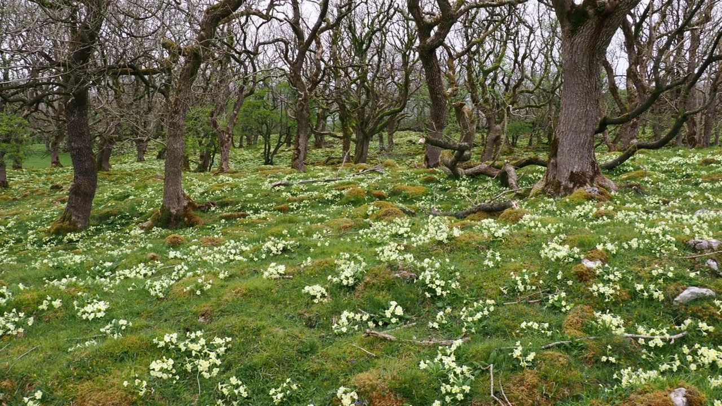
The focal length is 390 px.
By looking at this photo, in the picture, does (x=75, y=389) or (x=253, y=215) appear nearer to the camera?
(x=75, y=389)

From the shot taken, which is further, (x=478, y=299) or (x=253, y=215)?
(x=253, y=215)

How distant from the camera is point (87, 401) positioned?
5434 millimetres

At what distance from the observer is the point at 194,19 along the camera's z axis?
47.3 feet

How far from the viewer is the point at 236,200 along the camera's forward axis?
19.0 meters

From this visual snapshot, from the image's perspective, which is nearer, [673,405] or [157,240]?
[673,405]

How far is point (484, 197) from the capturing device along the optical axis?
1491cm

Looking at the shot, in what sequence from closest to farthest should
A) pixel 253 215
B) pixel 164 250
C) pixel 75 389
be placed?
pixel 75 389, pixel 164 250, pixel 253 215

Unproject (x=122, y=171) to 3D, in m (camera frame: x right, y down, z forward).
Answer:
(-24.18, -3.23, 39.91)

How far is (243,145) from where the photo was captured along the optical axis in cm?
7331

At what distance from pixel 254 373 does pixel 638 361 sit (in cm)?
555

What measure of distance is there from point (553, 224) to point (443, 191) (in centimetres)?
753

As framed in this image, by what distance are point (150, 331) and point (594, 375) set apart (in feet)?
23.1

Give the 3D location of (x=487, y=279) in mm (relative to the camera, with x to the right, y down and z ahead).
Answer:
(2535, 1530, 7875)

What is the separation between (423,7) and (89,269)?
34.1 metres

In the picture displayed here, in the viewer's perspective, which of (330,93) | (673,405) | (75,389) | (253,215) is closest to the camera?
(673,405)

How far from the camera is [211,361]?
6164 mm

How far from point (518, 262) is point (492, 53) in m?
33.6

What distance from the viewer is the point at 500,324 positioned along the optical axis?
6625 mm

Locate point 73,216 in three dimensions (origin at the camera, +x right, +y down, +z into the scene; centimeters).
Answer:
(-1250, 60, 1711)

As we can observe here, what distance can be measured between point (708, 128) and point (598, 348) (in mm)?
31667

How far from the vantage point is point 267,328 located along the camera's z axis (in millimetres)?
6973

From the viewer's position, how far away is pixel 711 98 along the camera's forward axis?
515 inches
